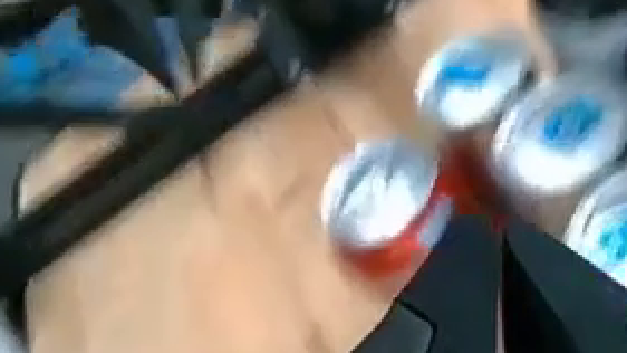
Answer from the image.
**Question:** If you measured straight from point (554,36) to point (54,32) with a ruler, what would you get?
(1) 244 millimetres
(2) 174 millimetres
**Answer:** (1)

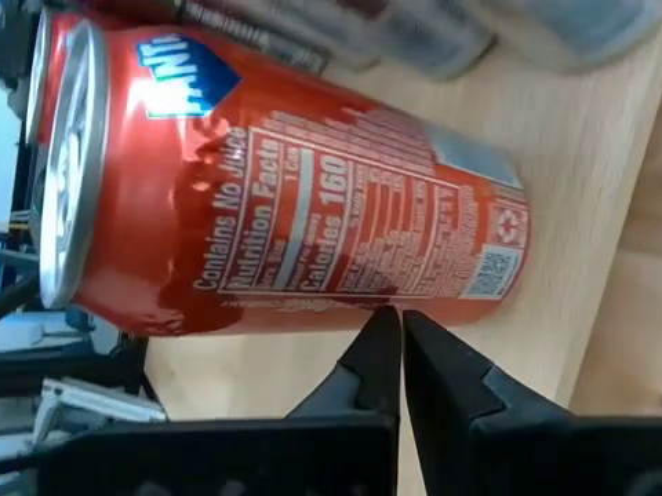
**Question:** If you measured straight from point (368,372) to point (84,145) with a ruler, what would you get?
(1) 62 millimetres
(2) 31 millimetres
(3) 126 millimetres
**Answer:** (1)

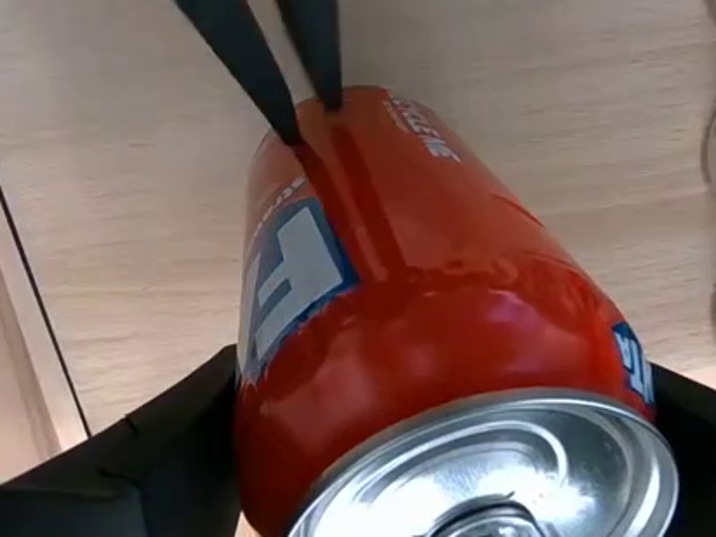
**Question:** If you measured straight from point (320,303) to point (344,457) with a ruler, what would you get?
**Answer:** 19 millimetres

